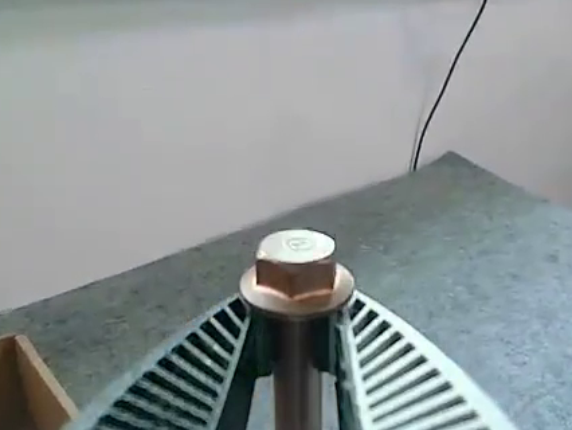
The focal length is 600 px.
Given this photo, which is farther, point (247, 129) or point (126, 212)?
point (247, 129)

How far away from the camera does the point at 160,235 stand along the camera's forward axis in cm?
50.9

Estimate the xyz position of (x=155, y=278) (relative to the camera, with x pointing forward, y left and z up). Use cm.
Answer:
(49.1, 10.5, -5.1)

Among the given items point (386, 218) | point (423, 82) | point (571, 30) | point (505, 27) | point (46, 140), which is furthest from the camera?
point (571, 30)

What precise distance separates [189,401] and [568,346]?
1.381ft

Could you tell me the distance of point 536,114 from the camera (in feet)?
2.892

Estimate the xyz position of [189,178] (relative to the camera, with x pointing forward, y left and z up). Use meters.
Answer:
(0.508, 0.080, 0.031)

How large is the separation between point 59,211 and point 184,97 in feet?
0.416

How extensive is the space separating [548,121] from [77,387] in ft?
2.608

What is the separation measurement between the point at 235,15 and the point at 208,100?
7.0cm

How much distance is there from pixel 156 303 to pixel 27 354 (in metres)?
0.151

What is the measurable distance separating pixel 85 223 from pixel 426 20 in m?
0.406

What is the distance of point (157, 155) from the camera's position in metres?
0.480

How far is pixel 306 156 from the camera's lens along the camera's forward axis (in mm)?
590

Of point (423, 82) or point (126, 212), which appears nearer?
point (126, 212)

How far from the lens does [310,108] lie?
571mm

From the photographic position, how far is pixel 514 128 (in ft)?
2.798

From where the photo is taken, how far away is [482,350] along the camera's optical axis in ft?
1.431

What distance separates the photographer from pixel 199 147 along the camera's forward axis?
503 millimetres

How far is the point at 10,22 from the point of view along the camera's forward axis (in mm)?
379

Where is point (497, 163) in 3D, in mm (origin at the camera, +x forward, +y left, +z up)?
(857, -304, 74)

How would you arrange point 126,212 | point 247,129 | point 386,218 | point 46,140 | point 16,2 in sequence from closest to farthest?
point 16,2 → point 46,140 → point 126,212 → point 247,129 → point 386,218

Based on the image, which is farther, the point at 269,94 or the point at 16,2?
the point at 269,94
